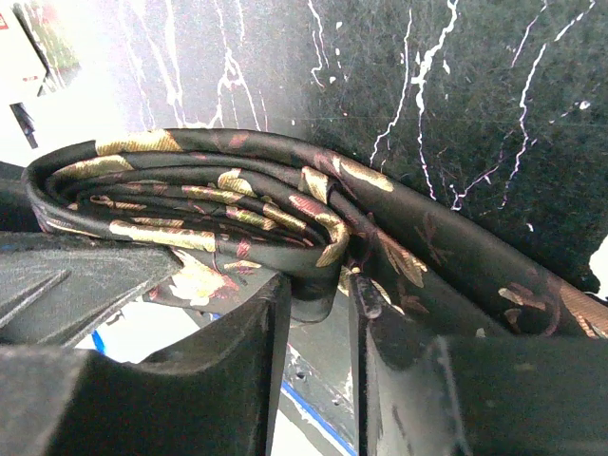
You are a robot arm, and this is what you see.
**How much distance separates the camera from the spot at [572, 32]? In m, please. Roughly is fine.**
0.08 metres.

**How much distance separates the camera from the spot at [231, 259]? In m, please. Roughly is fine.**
0.14 metres.

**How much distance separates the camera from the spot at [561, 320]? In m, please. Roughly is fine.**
0.10 metres.

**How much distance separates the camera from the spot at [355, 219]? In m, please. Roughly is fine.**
0.14 metres.

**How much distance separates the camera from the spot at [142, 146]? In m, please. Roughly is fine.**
0.15 metres.

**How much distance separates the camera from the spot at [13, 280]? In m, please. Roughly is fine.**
0.14 metres.

